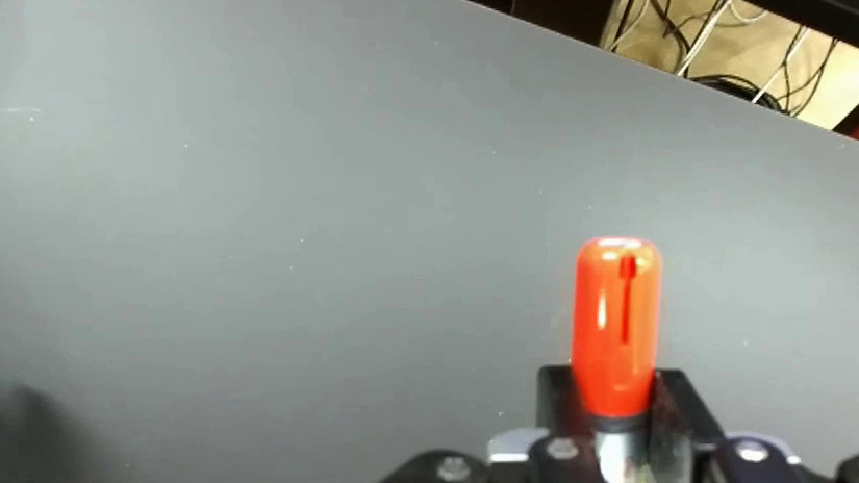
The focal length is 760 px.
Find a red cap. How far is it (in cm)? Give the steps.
Location: (616, 300)
Edges: (609, 418), (621, 237)
Apparent size = sqrt((621 - 609)^2 + (418 - 237)^2) = 181 px
Physical size ≈ 3.8 cm
Distance from the camera = focal length * physical size / apparent size = 760 * 3.8 / 181 = 16.0 cm
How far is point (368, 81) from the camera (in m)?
0.387
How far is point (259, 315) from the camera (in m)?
0.354
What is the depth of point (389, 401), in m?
0.347
